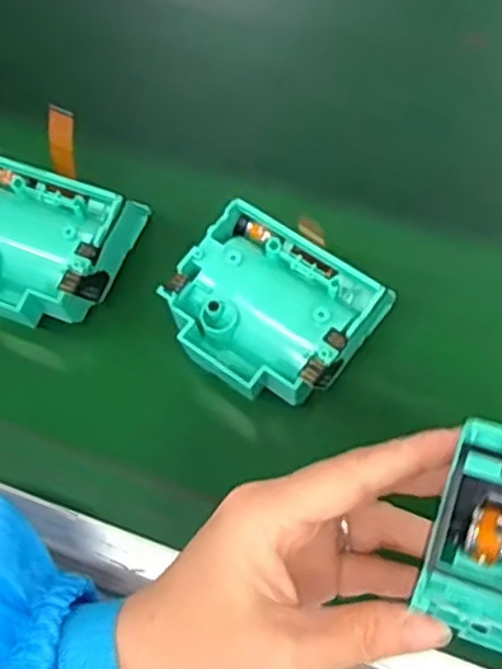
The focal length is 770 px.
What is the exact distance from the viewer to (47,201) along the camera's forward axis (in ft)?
1.11

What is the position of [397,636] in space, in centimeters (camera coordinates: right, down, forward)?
(4.5, 9.3, 23.7)

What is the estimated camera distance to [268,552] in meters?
0.23

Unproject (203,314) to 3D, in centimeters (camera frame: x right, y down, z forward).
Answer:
(-1.9, -0.8, 30.8)

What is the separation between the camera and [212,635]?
0.749 ft

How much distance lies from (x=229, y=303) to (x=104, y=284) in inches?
2.58

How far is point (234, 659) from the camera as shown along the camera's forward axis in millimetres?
227

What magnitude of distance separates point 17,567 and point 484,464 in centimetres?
15.7

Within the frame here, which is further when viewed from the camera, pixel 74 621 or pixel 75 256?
pixel 75 256

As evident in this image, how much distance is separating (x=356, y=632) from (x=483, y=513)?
0.06 meters

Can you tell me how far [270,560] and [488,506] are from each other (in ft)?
0.22

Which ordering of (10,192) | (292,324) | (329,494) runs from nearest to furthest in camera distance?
(329,494) < (292,324) < (10,192)

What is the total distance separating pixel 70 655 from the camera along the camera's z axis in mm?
245

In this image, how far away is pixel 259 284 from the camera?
0.31 metres

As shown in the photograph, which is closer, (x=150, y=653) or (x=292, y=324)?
(x=150, y=653)

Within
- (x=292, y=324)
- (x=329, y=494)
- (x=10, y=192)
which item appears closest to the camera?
(x=329, y=494)

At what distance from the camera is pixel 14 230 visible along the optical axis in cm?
33.1

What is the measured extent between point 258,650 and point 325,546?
2.06 inches

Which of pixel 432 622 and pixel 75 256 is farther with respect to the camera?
pixel 75 256

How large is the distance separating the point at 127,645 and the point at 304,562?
65mm

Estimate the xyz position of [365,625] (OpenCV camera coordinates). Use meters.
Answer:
(0.035, 0.089, 0.234)

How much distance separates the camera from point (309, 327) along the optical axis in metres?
0.30

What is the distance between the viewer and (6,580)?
0.25m
